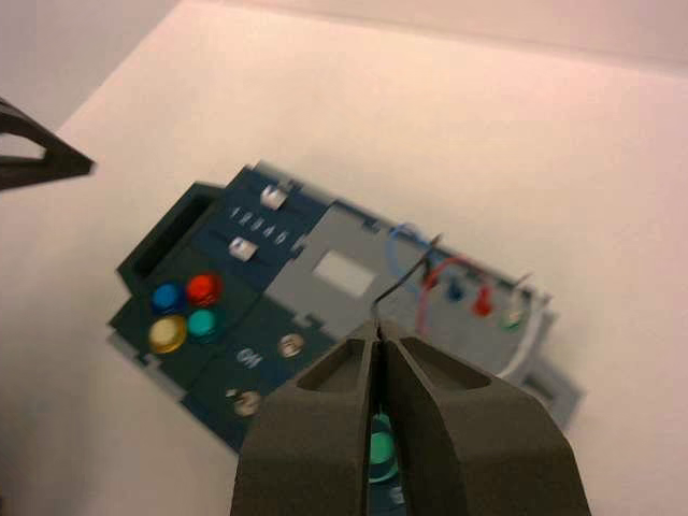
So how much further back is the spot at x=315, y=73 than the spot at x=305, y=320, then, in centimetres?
approx. 25.3 cm
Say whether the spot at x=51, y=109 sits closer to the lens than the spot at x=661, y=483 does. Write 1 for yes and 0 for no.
0
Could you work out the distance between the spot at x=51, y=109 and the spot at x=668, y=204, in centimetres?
approx. 81.2 cm
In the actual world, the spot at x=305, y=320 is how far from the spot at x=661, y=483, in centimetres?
approx. 27.8 cm
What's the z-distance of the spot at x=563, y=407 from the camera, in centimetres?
approx. 32.7 cm
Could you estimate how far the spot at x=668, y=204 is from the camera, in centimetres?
approx. 40.6 cm
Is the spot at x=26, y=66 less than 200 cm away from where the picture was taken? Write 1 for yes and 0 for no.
1
